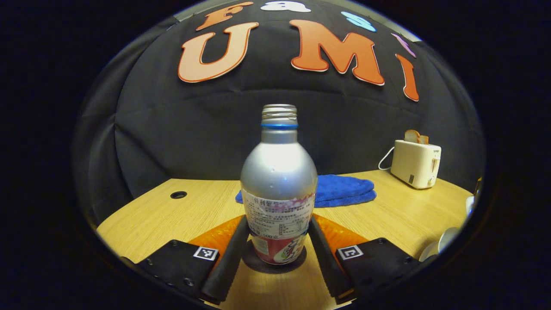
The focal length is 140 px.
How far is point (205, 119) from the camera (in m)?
0.346
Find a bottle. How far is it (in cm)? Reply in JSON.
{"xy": [278, 172], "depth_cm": 8.4}
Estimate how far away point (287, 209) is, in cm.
8.7
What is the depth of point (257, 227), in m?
0.101
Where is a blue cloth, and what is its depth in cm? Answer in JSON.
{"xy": [343, 190], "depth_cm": 28.1}
